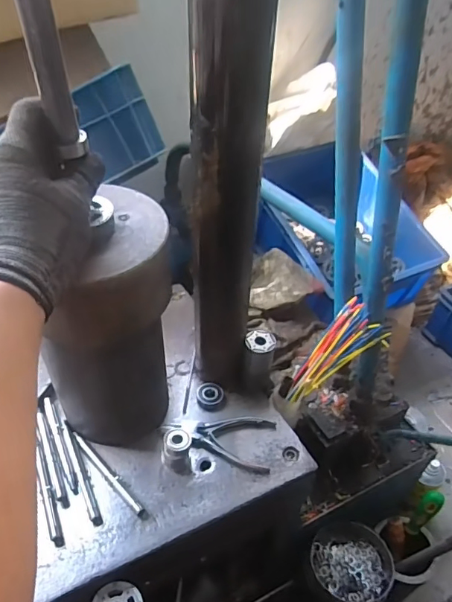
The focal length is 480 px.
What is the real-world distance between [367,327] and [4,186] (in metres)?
0.437

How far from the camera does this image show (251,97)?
0.420 meters

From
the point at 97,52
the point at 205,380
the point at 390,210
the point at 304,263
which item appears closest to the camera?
the point at 390,210

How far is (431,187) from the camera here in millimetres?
1551

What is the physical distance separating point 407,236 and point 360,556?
684mm

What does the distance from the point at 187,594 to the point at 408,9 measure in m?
0.806

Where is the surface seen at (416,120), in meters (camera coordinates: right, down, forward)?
(0.546, -0.493, 1.523)

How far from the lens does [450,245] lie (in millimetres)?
1464

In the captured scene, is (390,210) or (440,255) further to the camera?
(440,255)

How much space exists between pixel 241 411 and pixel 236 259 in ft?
0.647

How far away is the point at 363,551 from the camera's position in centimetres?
69.8

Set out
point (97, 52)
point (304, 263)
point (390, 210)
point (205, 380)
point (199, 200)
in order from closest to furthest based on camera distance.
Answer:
point (199, 200), point (390, 210), point (205, 380), point (97, 52), point (304, 263)

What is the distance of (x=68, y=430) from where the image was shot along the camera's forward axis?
1.784 ft

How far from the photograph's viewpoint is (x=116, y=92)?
689mm

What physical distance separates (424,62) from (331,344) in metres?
1.012

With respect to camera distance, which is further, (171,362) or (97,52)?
(97,52)

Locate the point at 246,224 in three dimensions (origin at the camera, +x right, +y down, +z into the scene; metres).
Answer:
(0.019, -0.068, 0.484)

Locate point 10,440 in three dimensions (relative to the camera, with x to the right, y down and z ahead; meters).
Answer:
(-0.113, 0.074, 0.237)

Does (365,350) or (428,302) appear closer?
(365,350)

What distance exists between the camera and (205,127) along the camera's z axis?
42.5 cm

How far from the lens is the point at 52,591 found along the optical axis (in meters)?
0.411

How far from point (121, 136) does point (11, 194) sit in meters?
0.404

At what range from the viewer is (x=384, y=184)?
1.716ft
